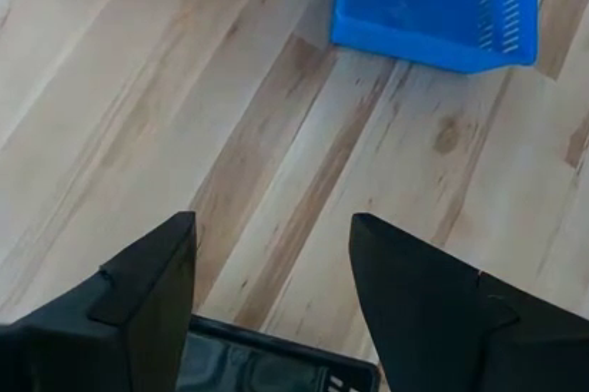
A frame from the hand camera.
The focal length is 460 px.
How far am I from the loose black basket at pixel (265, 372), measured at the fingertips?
About 9.4 inches

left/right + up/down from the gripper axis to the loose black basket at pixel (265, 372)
Right by 0.3 inches; down by 7.4 inches

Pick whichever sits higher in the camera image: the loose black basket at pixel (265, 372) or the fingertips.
The fingertips

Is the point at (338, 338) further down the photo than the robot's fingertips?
Yes

